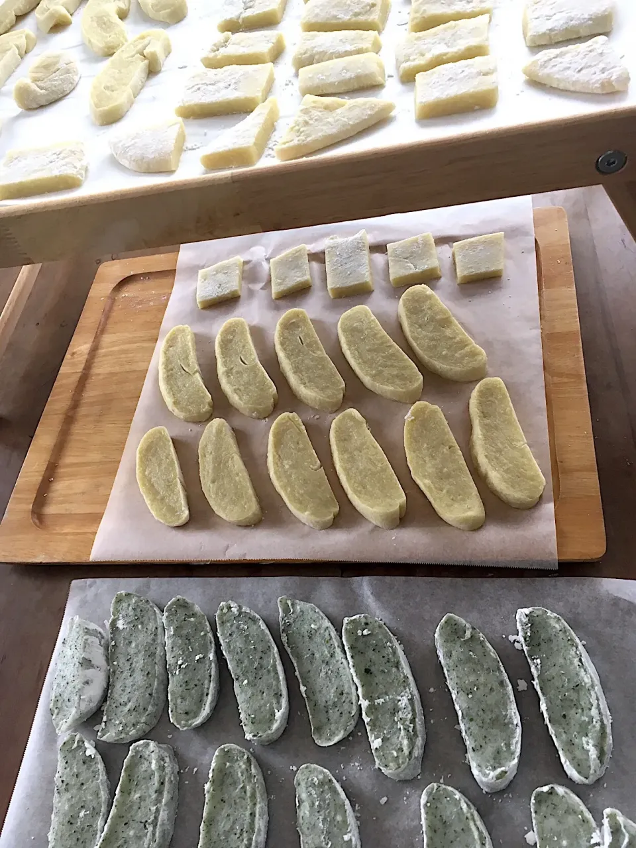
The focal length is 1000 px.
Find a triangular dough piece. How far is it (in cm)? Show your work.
Position in the image: (329, 123)
Endpoints: (274, 148), (389, 100)
Span in the image = √((389 - 274)² + (148 - 100)²) = 125 px
Physical span ≈ 7.6 cm
Distance = focal length × physical span / span in the image = 1000 × 7.6 / 125 = 60.8 cm
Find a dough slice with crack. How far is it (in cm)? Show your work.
Position in the image: (366, 471)
Endpoints: (339, 415), (393, 529)
Span in the image = √((393 - 339)² + (529 - 415)²) = 126 px
Physical span ≈ 8.0 cm
Distance = focal length × physical span / span in the image = 1000 × 8.0 / 126 = 63.5 cm
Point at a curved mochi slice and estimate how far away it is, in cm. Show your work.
Position in the image: (481, 701)
Endpoints: (454, 615), (505, 788)
Span in the image = √((505 - 454)² + (788 - 615)²) = 180 px
Physical span ≈ 10.0 cm
Distance = focal length × physical span / span in the image = 1000 × 10.0 / 180 = 55.6 cm
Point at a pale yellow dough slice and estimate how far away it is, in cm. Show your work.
Position in the image: (502, 446)
Endpoints: (481, 380), (524, 509)
Span in the image = √((524 - 481)² + (509 - 380)²) = 136 px
Physical span ≈ 8.5 cm
Distance = focal length × physical span / span in the image = 1000 × 8.5 / 136 = 62.5 cm
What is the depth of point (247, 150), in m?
0.593
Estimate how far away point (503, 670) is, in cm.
56.1
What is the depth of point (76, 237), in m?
0.610
